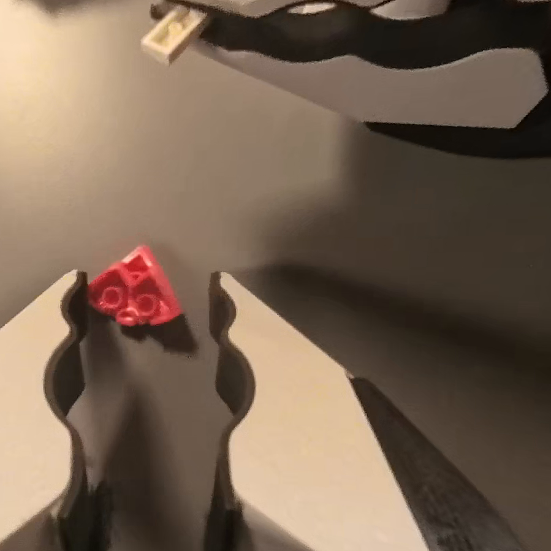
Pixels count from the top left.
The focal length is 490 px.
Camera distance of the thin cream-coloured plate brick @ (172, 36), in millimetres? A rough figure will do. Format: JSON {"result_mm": 119}
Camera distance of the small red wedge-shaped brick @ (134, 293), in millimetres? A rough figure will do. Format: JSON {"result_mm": 141}
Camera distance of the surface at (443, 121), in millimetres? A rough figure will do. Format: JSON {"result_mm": 156}
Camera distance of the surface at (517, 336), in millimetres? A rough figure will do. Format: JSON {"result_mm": 164}
